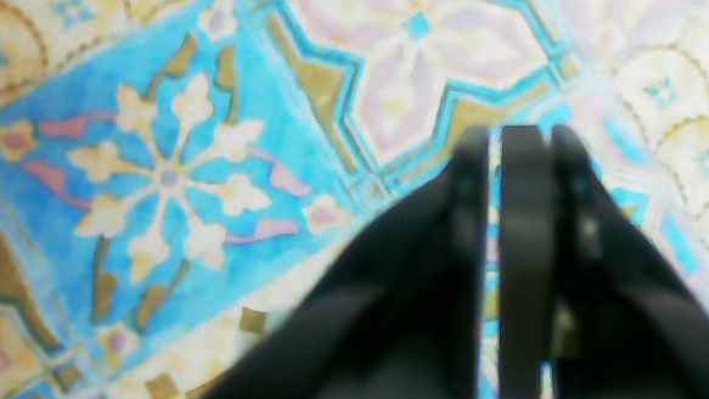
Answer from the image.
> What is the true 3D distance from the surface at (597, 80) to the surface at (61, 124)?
My estimate is 17.1 cm.
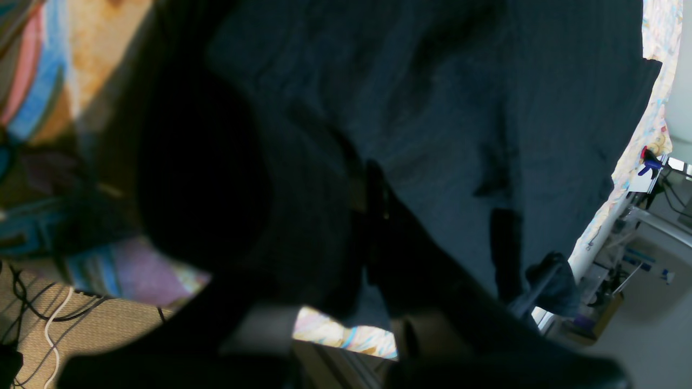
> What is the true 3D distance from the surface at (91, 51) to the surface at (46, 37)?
My estimate is 0.7 cm.
